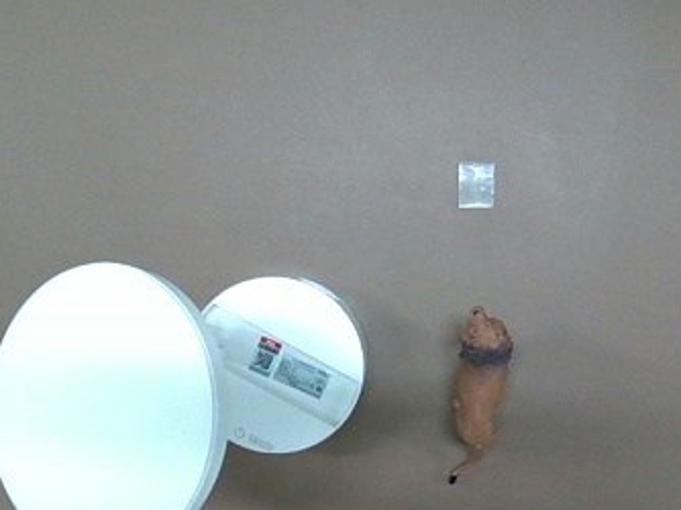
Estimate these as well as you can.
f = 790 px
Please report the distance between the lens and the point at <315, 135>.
Depth: 55 centimeters.
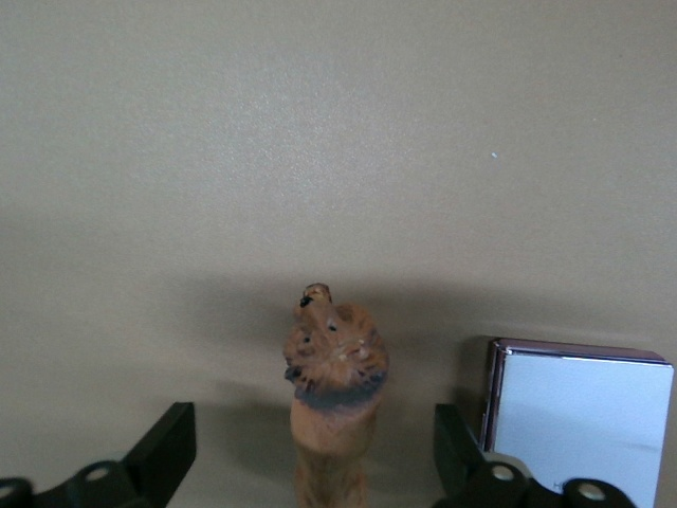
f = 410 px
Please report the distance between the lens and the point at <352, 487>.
Depth: 15 centimeters.
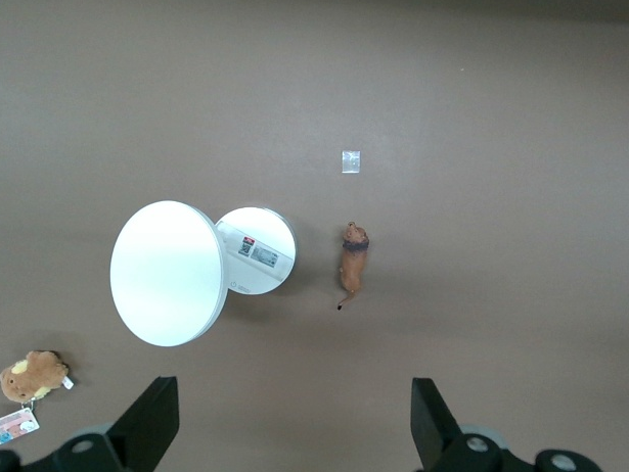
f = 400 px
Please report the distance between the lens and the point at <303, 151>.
Depth: 54 centimeters.
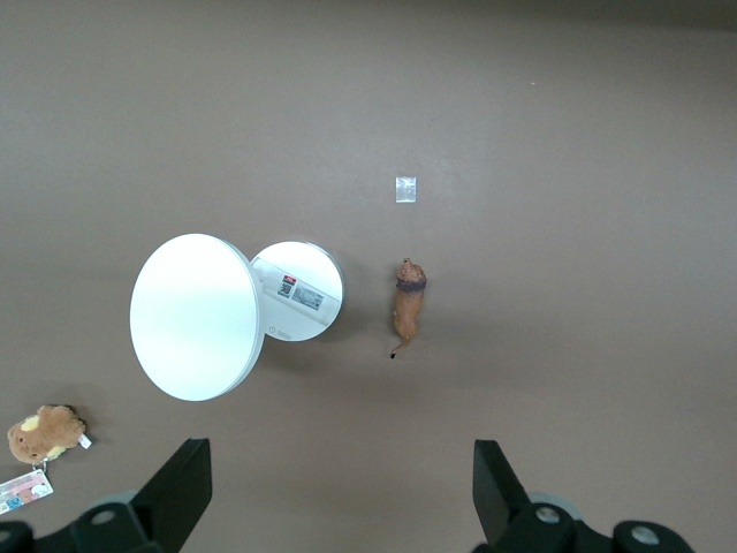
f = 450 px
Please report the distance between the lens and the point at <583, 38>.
Depth: 52 centimeters.
